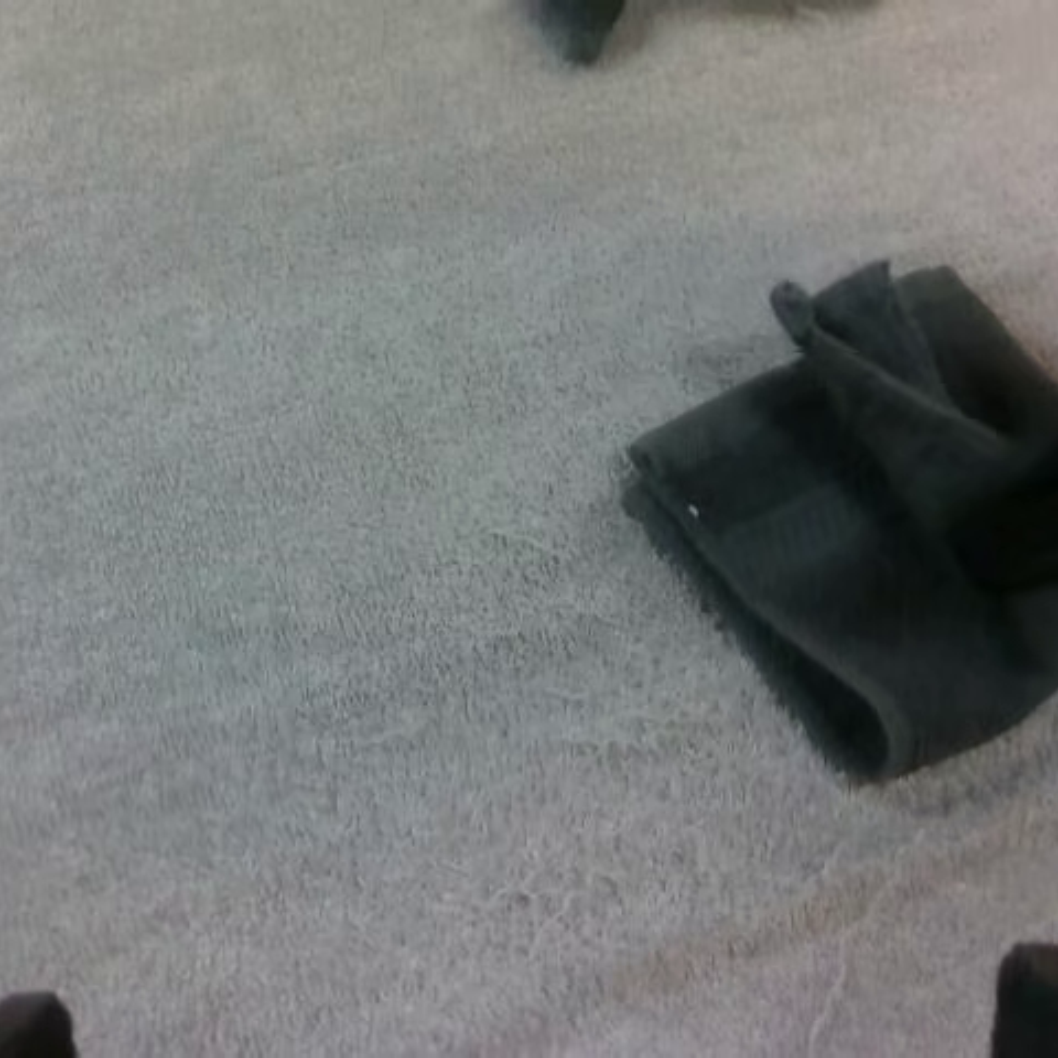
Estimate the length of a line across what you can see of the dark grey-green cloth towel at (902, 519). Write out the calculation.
Actual span ~ 13.4 cm
Edges: (780, 369), (1046, 695)
Apparent span = sqrt((1046 - 780)**2 + (695 - 369)**2) = 421 px
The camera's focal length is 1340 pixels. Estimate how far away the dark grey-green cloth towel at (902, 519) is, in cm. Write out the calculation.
Depth = focal length * actual span / apparent span = 1340 * 13.4 / 421 = 42.7 cm
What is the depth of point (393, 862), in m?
0.38
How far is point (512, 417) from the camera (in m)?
0.45
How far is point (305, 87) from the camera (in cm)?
48.6
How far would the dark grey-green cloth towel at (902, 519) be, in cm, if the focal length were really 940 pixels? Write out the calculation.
Depth = focal length * actual span / apparent span = 940 * 13.4 / 421 = 29.9 cm
